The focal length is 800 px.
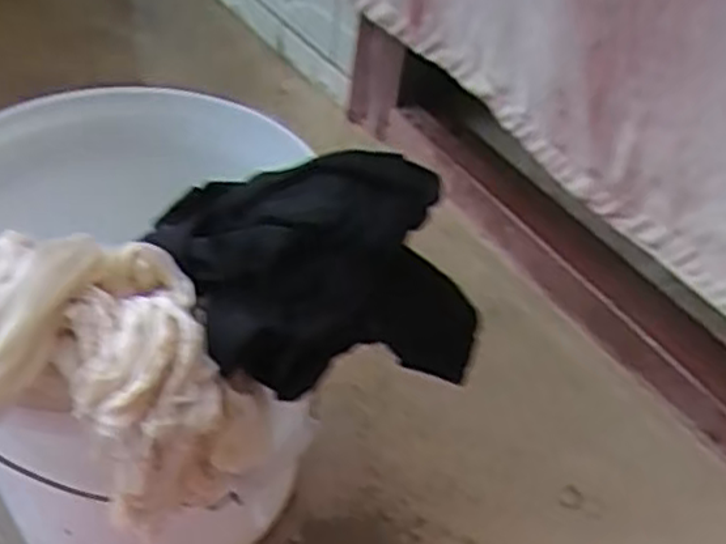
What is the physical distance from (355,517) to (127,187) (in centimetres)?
32.3

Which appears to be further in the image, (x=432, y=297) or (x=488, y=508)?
(x=488, y=508)

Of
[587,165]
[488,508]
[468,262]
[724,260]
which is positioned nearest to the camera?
[488,508]

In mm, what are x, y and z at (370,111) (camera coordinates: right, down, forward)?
(10, -208, 1045)

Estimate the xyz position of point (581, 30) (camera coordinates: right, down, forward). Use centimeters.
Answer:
(18.6, -20.6, 69.6)

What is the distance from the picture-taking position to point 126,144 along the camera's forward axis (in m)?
0.607

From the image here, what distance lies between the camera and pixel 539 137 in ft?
2.580

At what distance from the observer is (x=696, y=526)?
646mm

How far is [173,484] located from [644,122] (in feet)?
1.707

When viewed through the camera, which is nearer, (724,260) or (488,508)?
(488,508)

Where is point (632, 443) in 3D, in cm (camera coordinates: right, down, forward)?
(22.9, 14.6, 69.6)

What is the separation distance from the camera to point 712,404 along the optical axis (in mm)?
717

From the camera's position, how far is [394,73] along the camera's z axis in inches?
40.07

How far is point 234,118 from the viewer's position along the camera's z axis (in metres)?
0.570

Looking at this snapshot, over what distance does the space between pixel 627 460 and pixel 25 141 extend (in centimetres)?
54.9

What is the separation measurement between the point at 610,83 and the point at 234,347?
0.472 metres

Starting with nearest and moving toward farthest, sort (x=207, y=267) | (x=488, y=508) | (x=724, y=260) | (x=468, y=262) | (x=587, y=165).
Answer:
(x=207, y=267), (x=488, y=508), (x=724, y=260), (x=587, y=165), (x=468, y=262)

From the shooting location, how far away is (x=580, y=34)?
703 mm

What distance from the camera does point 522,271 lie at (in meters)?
0.896

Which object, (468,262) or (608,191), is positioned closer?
(608,191)

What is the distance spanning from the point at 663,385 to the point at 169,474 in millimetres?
508

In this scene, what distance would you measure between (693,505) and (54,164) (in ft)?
1.894

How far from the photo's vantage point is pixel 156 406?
0.340 meters
